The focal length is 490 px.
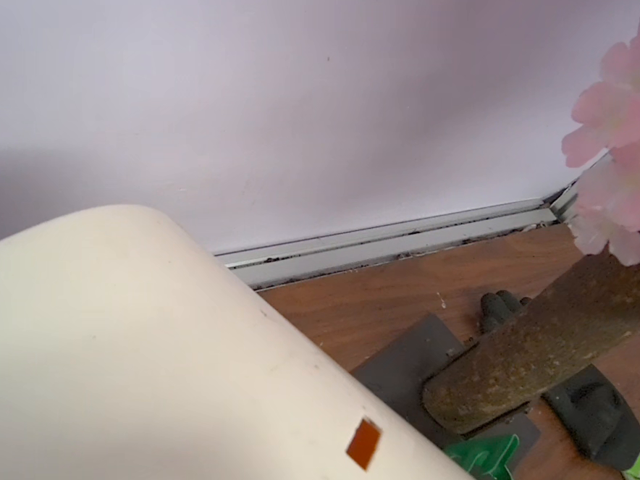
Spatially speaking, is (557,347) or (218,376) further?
(557,347)

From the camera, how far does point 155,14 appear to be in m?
0.24

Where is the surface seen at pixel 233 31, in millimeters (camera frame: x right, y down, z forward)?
(-50, -107, 273)

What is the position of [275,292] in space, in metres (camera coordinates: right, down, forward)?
(-0.045, 0.048, 0.453)

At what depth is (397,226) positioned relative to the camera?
57.6cm

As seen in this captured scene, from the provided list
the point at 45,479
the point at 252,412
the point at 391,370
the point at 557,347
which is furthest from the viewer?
the point at 391,370

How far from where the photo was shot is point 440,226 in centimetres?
61.3

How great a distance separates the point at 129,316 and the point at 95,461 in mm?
39

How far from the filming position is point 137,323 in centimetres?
13.3

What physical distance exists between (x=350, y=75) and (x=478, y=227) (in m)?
0.35

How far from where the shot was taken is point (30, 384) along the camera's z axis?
0.11 m

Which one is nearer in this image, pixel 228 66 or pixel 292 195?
pixel 228 66

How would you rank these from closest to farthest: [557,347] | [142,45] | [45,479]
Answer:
1. [45,479]
2. [142,45]
3. [557,347]

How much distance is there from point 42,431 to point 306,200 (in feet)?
1.16

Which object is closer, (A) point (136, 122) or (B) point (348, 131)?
(A) point (136, 122)

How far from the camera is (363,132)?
40.8cm

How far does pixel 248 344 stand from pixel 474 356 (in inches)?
11.57

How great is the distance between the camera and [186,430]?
0.392 feet

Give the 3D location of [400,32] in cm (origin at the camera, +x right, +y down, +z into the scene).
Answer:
(5.0, -12.7, 34.2)

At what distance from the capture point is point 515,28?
0.40 meters

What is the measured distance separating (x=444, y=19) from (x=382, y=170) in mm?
143

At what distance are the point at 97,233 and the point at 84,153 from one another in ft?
0.53

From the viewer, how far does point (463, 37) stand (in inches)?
14.89
